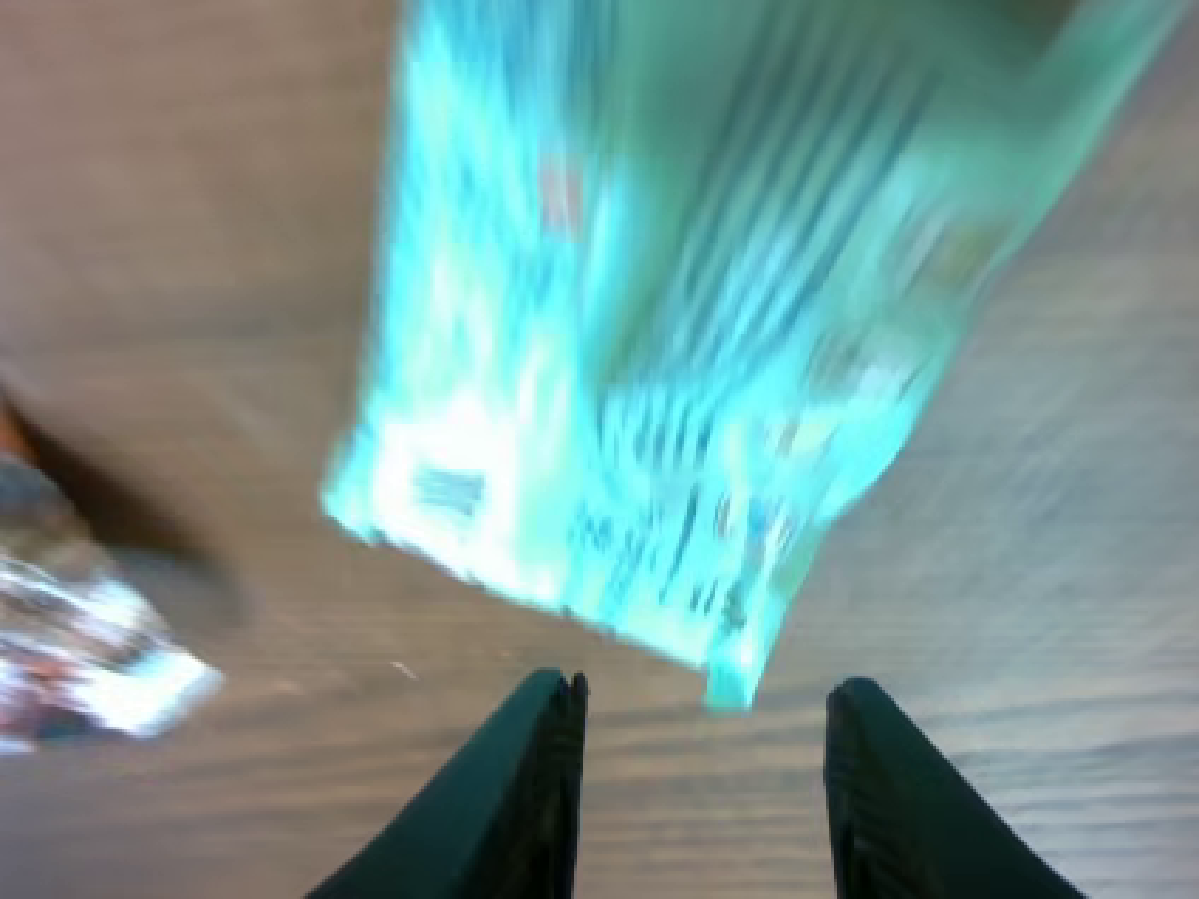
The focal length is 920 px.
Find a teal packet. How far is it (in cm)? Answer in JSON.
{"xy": [753, 103], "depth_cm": 9.3}
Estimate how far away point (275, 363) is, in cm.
15.5
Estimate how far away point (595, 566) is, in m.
0.139
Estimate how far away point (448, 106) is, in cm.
10.3
